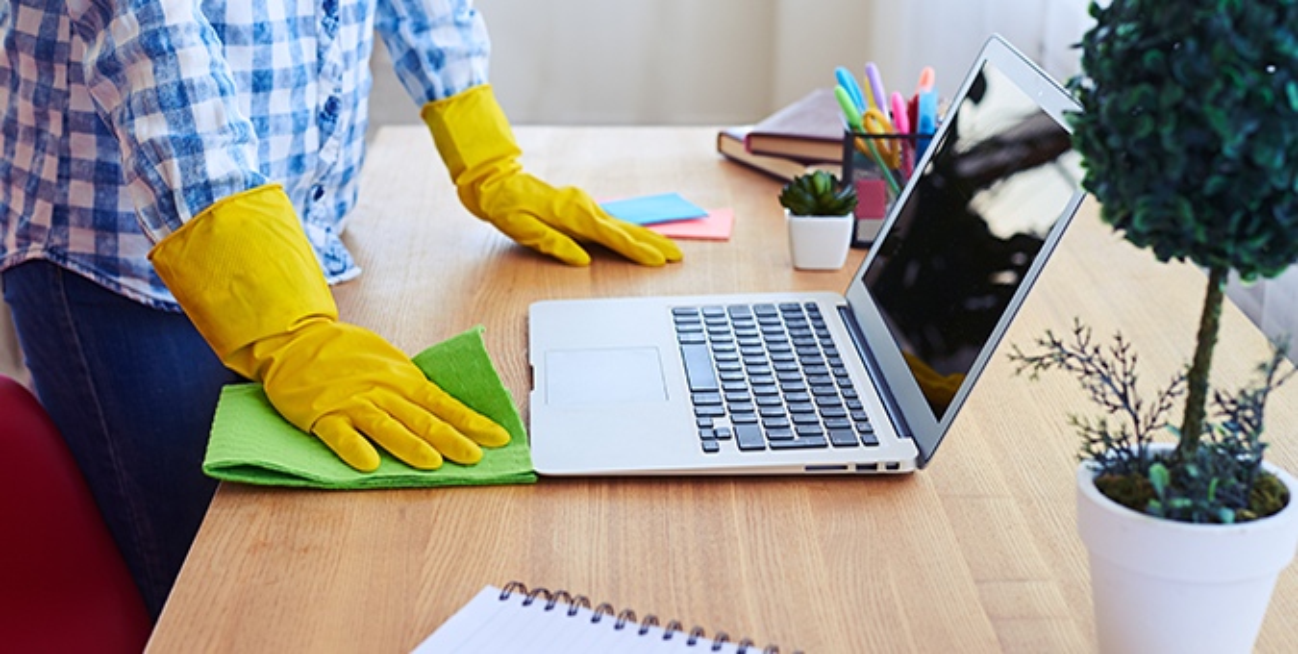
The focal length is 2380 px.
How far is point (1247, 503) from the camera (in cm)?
115.7
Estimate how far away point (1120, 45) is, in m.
1.115
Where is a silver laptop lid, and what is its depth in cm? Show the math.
Pixel: (968, 241)
Opposite edges: (898, 433), (1033, 64)
Apparent size = sqrt((1033 - 898)^2 + (433 - 64)^2) = 393 px
True size ≈ 24.9 cm
Distance = focal length * true size / apparent size = 2380 * 24.9 / 393 = 150.8 cm
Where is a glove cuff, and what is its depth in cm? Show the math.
Pixel: (245, 274)
Opposite edges: (204, 210), (281, 333)
Apparent size = sqrt((281 - 204)^2 + (333 - 210)^2) = 145 px
True size ≈ 9.4 cm
Distance = focal length * true size / apparent size = 2380 * 9.4 / 145 = 154.3 cm
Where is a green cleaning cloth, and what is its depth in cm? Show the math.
Pixel: (318, 466)
Opposite edges: (206, 458), (518, 416)
Apparent size = sqrt((518 - 206)^2 + (458 - 416)^2) = 315 px
True size ≈ 19.3 cm
Distance = focal length * true size / apparent size = 2380 * 19.3 / 315 = 145.8 cm
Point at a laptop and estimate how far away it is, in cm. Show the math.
Pixel: (825, 341)
Opposite edges: (541, 472), (1079, 176)
Apparent size = sqrt((1079 - 541)^2 + (472 - 176)^2) = 614 px
True size ≈ 39.2 cm
Distance = focal length * true size / apparent size = 2380 * 39.2 / 614 = 151.9 cm
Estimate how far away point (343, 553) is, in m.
1.343
